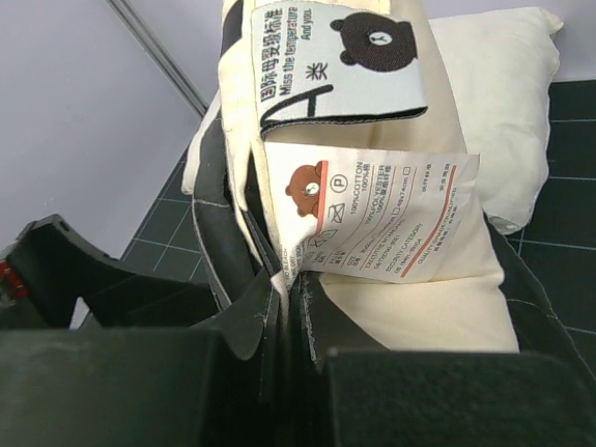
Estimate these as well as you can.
(1) Need to know how much deeper the surface at <38, 187> is than the white care tag at <386, 222>. Measure in centimetres. Roughly is fine. Answer in JSON.
Solution: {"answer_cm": 64}
(2) what depth is the surface at <591, 122> at
Measure in centimetres. Roughly is fine. Answer in JSON.
Solution: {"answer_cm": 60}
(3) Depth of the surface at <56, 150> from the viewer? Measure in centimetres. Roughly is fine. Answer in JSON.
Solution: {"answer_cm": 79}
